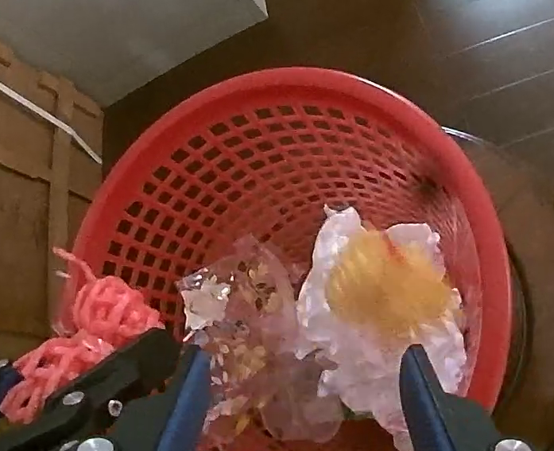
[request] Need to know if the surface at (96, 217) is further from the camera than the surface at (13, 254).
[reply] No
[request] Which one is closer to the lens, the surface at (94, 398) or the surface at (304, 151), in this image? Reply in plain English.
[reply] The surface at (94, 398) is closer to the camera.
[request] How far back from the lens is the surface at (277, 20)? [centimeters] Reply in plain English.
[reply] I'd estimate 102.8 cm.
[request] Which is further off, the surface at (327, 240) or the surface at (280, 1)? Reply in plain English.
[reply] It's the surface at (280, 1).
